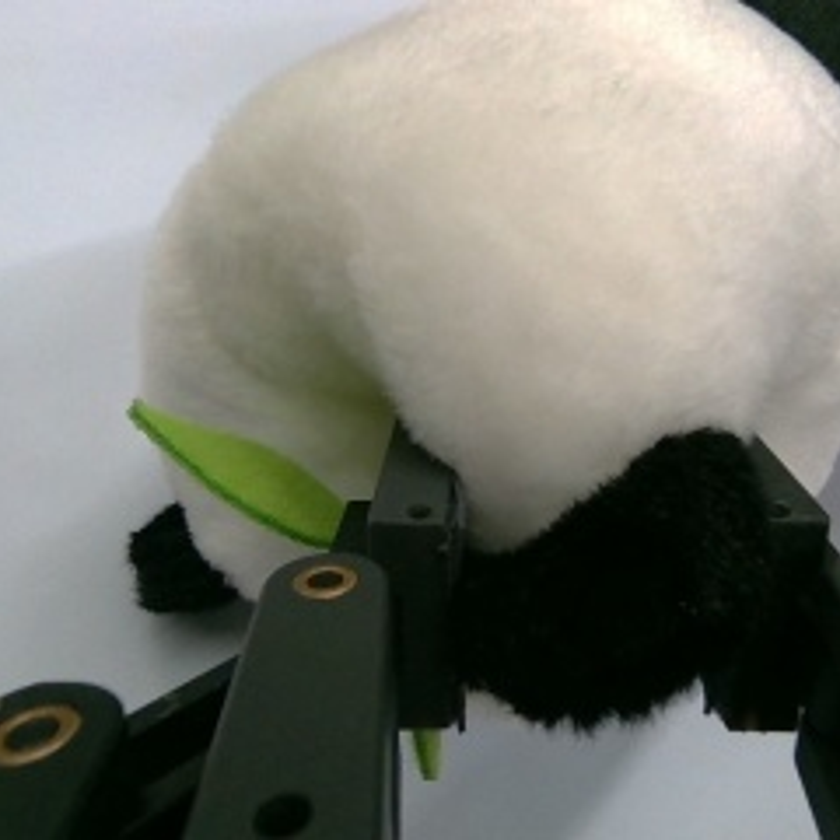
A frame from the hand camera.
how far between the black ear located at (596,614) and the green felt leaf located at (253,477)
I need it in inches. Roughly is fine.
2

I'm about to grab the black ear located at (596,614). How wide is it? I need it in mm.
22

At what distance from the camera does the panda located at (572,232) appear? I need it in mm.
95

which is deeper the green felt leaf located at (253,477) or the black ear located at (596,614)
green felt leaf

